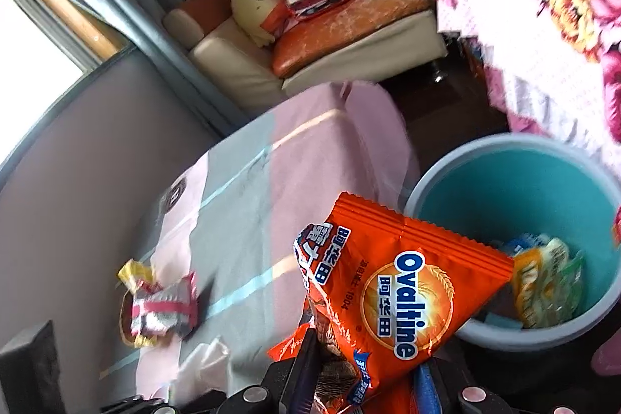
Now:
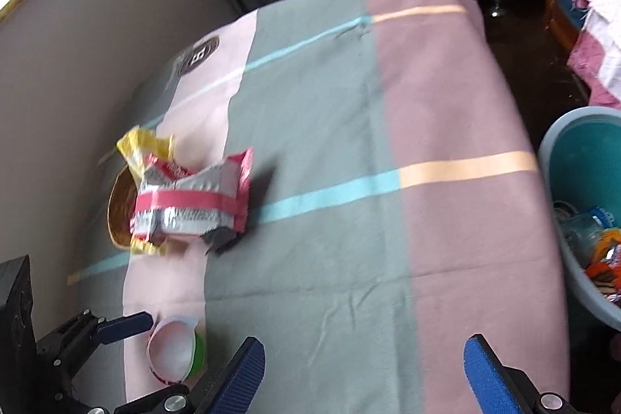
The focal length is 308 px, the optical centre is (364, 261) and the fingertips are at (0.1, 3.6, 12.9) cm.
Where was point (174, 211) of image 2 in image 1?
[153, 315]
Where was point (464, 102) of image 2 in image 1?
[317, 201]
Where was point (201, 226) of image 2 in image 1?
[167, 324]
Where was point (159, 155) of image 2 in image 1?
[146, 279]
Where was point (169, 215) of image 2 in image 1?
[150, 318]
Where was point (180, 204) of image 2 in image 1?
[155, 311]
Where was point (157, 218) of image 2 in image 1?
[144, 321]
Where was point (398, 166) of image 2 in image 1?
[272, 264]
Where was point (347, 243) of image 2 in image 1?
[247, 323]
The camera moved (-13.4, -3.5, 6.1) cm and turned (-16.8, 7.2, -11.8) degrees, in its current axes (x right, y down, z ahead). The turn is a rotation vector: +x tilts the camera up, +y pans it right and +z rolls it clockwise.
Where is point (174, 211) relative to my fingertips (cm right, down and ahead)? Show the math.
In image 1: (153, 315)
Lens distortion: too large to triangulate
Depth by eye ~ 18.4 cm
Right of the camera ~ -13.3 cm
Down from the camera ~ -3.5 cm
Offset = (right, down, depth) - fingertips = (-13.3, -3.5, 18.4) - (0.1, 3.6, 12.9) = (-13.4, -7.1, 5.5) cm
If I closed now, would that point be between the fingertips? no
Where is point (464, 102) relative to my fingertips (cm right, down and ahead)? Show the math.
In image 1: (317, 201)
Lens distortion: too large to triangulate
Depth by eye ~ 20.0 cm
Right of the camera ~ 7.5 cm
Down from the camera ~ -12.0 cm
Offset = (right, down, depth) - fingertips = (7.5, -12.0, 20.0) - (0.1, 3.6, 12.9) = (7.4, -15.6, 7.1) cm
If I closed now, would that point be between the fingertips? no
